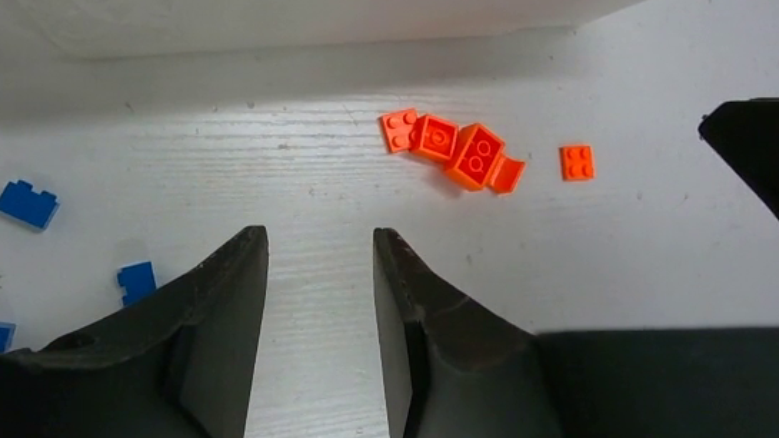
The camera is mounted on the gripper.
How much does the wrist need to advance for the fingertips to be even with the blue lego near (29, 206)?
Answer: approximately 0.024m
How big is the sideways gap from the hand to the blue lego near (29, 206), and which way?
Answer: 0.096m to the left
